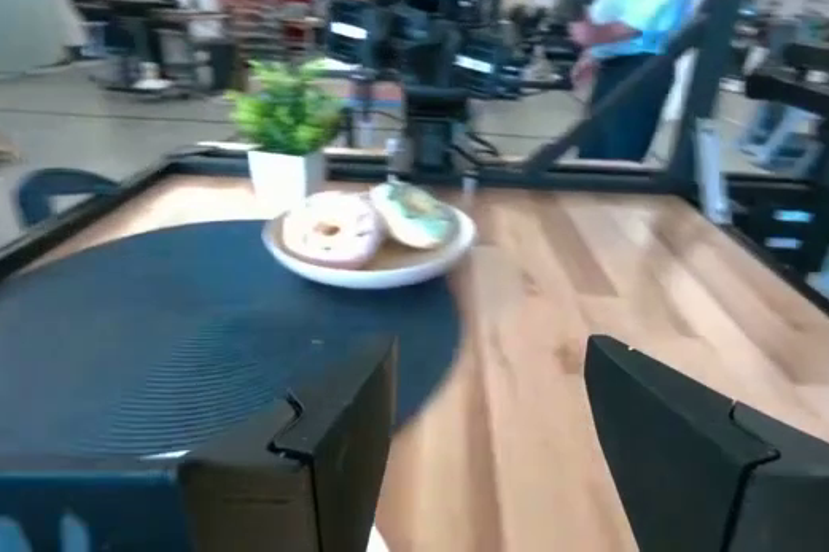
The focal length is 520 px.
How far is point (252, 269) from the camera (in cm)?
47.9
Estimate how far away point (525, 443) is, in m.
0.31
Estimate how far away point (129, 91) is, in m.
4.76
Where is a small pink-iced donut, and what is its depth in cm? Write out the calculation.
Position in the image: (333, 231)
Edges: (284, 221), (383, 237)
Apparent span = √((383 - 284)² + (237 - 221)²) = 100 px
True span ≈ 9.0 cm
Depth = focal length × true span / apparent span = 520 × 9.0 / 100 = 46.8 cm
